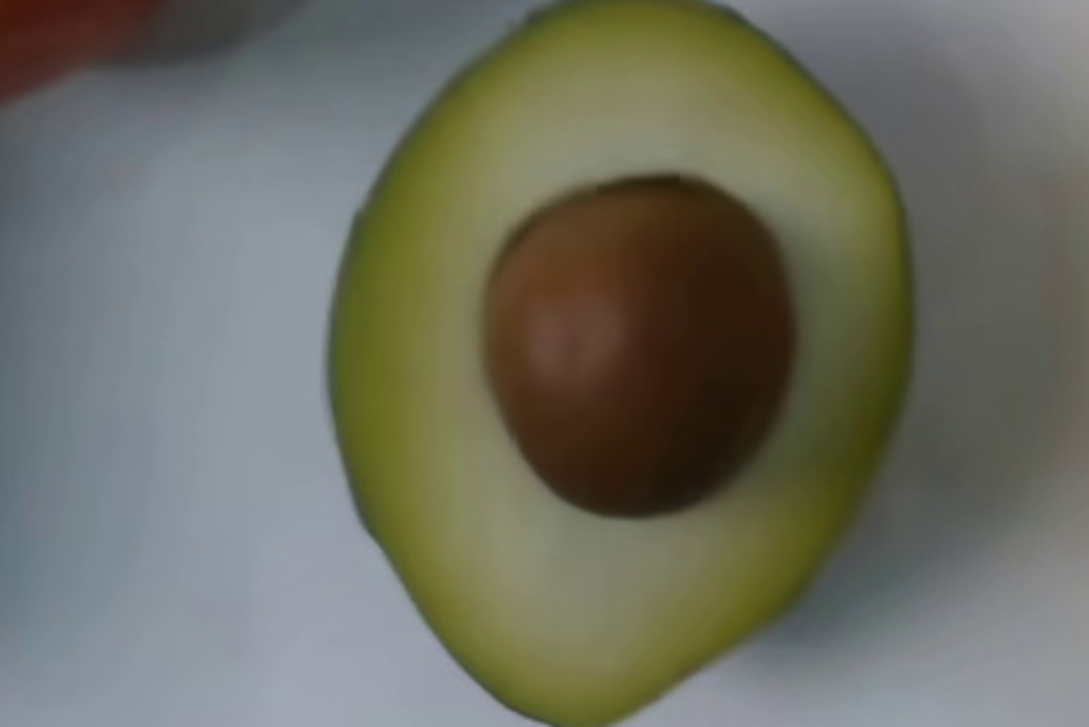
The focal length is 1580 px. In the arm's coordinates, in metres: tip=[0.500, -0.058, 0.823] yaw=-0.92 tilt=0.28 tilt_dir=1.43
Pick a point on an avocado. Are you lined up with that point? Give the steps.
Avocado: pixel (631, 363)
Where the gripper would land: (615, 367)
Gap right in the image ≈ 0.002 m
Gap up in the image ≈ 0.001 m
Image right, in the arm's axes = (cos(yaw), sin(yaw)) = (cos(-0.92), sin(-0.92)) = (0.606, -0.796)
Image up, in the arm's axes = (-sin(yaw), cos(yaw)) = (0.796, 0.606)
Move = gap right · image right + gap up · image up = 0.002 · (0.606, -0.796) + 0.001 · (0.796, 0.606) = (0.002, -0.001) m
Goal = tip + move = (0.500, -0.058) + (0.002, -0.001) = (0.502, -0.059) m
Distance to move = √(0.002² + (-0.001)²) = 0.002 m
Lined up (within 0.02 m)? 0.002 < 0.02, so yes
